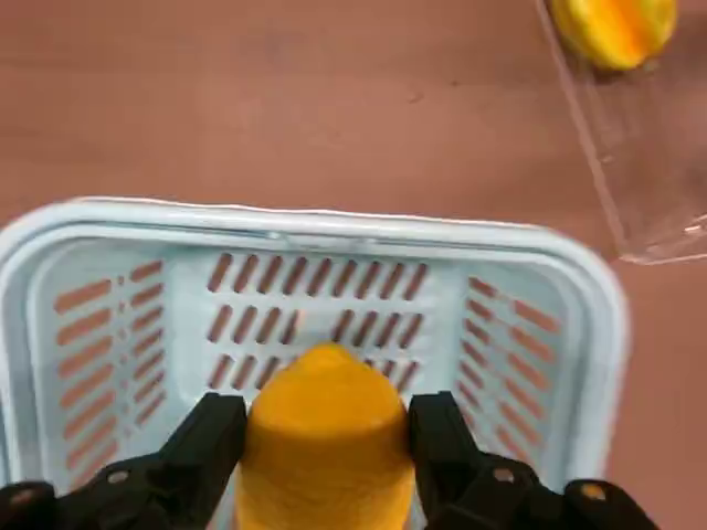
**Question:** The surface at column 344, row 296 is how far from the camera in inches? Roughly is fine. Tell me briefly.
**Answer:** 15 in, roughly.

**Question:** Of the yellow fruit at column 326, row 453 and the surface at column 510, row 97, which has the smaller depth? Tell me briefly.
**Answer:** The yellow fruit at column 326, row 453 is closest.

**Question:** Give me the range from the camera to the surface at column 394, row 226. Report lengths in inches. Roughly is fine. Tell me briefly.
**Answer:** Depth: 8 in.

